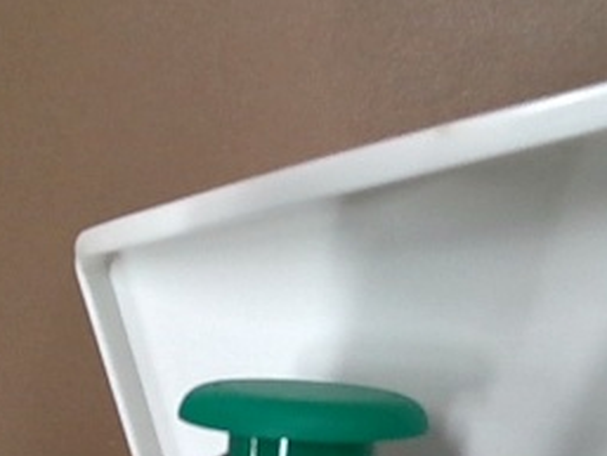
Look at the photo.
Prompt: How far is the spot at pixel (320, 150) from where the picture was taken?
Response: 24.8cm

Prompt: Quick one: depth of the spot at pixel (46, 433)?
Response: 28.5cm

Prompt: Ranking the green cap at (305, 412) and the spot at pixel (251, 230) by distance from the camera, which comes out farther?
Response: the spot at pixel (251, 230)

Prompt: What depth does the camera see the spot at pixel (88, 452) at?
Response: 28.1cm

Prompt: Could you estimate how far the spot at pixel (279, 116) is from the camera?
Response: 25.0cm

